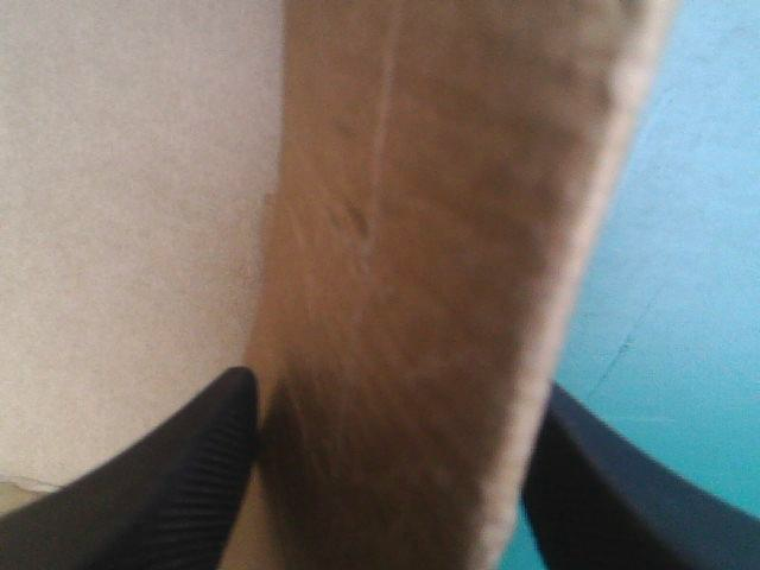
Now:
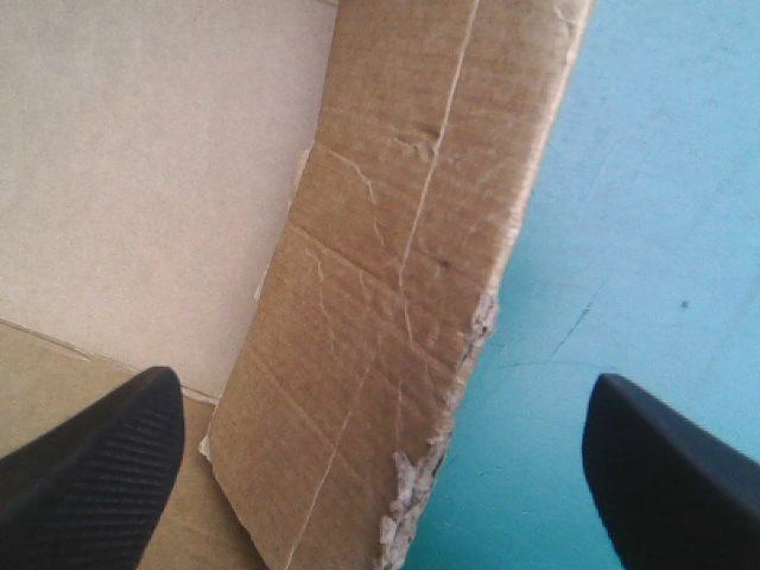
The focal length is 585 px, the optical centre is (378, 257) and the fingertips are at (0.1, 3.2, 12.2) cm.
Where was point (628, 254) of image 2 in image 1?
[686, 262]
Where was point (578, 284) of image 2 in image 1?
[613, 311]
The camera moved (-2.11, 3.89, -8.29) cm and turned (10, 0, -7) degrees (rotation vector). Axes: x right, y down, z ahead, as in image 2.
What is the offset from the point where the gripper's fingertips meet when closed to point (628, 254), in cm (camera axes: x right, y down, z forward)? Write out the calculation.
Same point in image 1: (686, 262)
Lens distortion: small
Without the rotation = (686, 262) rotated by (-10, 0, 7) degrees = (684, 404)
Parallax in y = 404 - 254 = 150 px
Pixels from centre = 404 - 257 = 147 px
Depth = (focal length · move down - pixels from centre · move ahead) / parallax = (585 · 3.89 - 147 · (-8.29)) / 150 = (2275.65 - (-1218.63)) / 150 = 3494.28 / 150 = 23.3 cm
Right of the camera = (x - centre x) · depth / focal length = (628 - 378) · 23.3 / 585 = 10.0 cm
Down from the camera = (y - centre y) · depth / focal length = (254 - 257) · 23.3 / 585 = -0.1 cm
From the fingertips = (right, down, depth) - fingertips = (10.0, -0.1, 23.3) - (0.1, 3.2, 12.2) = (9.9, -3.3, 11.1) cm
Between the fingers? no
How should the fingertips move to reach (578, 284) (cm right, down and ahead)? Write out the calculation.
Same point in image 1: (613, 311)
Lens distortion: small
Without the rotation = (613, 311) rotated by (-10, 0, 7) degrees = (607, 446)
Parallax in y = 446 - 284 = 162 px
Pixels from centre = 446 - 257 = 189 px
Depth = (focal length · move down - pixels from centre · move ahead) / parallax = (585 · 3.89 - 189 · (-8.29)) / 162 = (2275.65 - (-1566.81)) / 162 = 3842.46 / 162 = 23.7 cm
Right of the camera = (x - centre x) · depth / focal length = (578 - 378) · 23.7 / 585 = 8.1 cm
Down from the camera = (y - centre y) · depth / focal length = (284 - 257) · 23.7 / 585 = 1.1 cm
From the fingertips = (right, down, depth) - fingertips = (8.1, 1.1, 23.7) - (0.1, 3.2, 12.2) = (8.0, -2.1, 11.5) cm
Between the fingers? no
